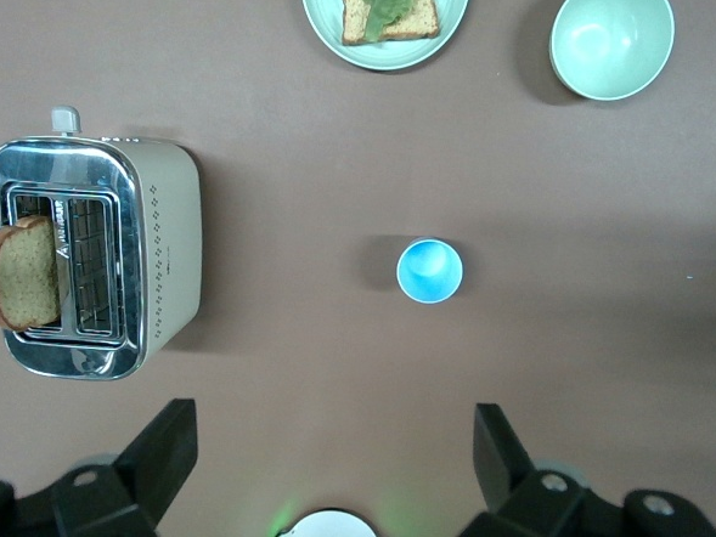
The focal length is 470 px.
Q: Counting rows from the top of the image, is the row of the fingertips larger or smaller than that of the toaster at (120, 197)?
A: larger
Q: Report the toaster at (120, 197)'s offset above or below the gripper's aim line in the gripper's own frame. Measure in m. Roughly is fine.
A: up by 0.09 m
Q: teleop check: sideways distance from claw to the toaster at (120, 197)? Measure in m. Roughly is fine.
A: left by 0.23 m
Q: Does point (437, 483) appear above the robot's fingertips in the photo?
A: no
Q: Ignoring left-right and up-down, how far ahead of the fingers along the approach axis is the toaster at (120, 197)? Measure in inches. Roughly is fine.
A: approx. 12 in
